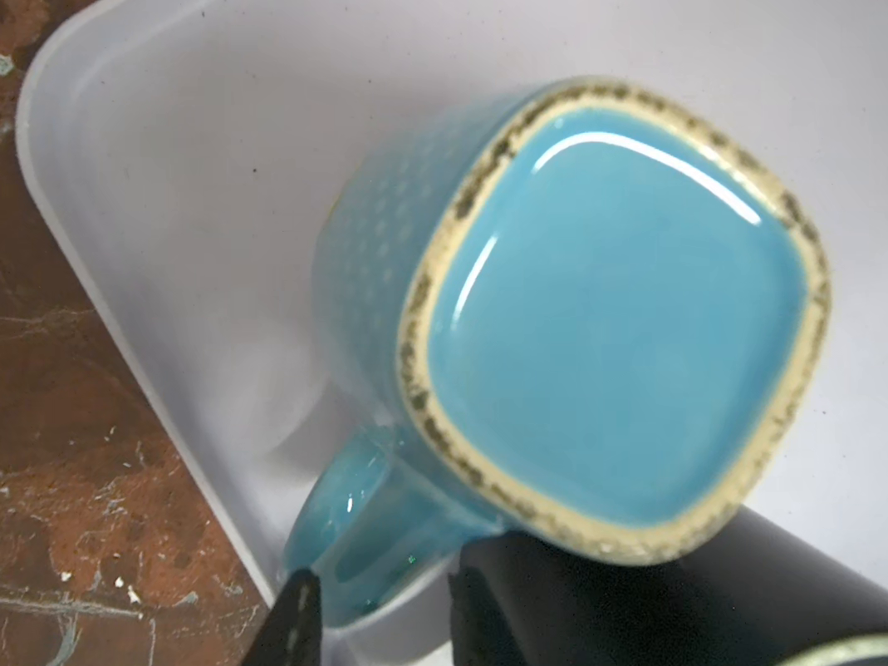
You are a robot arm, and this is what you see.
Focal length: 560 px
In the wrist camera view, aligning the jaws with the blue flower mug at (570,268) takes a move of two centimetres to the right and six centimetres up.
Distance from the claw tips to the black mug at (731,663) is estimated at five centimetres.
